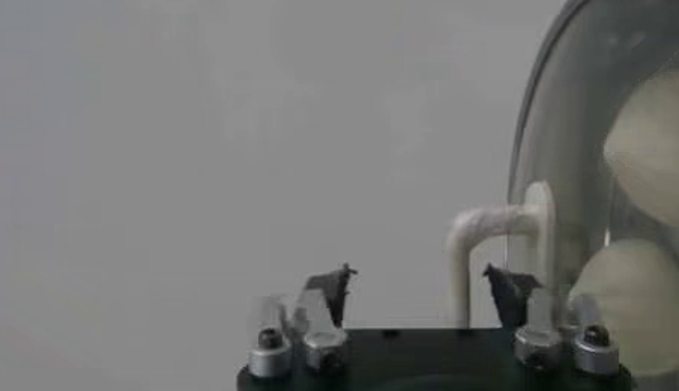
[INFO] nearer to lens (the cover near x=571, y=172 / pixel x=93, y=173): cover near x=571, y=172
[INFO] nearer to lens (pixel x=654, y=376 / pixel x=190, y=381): pixel x=654, y=376
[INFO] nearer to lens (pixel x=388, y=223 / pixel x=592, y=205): pixel x=592, y=205
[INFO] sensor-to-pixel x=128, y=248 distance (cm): 54.4
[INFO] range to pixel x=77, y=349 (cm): 53.5
